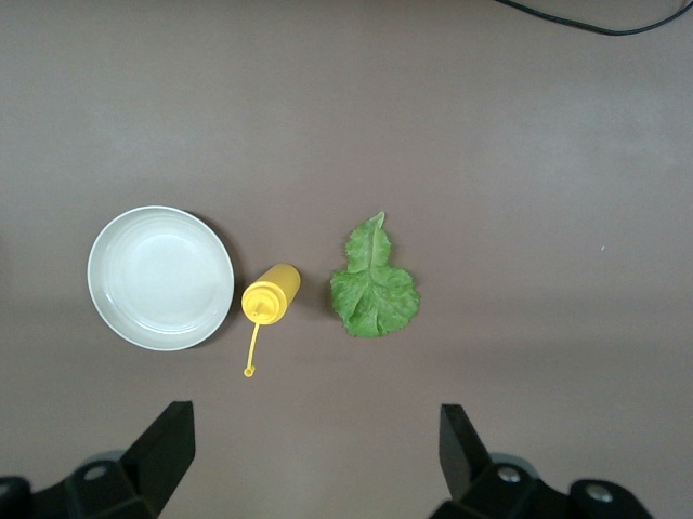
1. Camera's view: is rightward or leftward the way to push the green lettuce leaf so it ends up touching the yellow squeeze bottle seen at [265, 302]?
leftward
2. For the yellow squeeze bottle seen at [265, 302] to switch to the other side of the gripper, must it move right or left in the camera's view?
right
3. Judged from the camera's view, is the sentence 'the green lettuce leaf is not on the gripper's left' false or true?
true
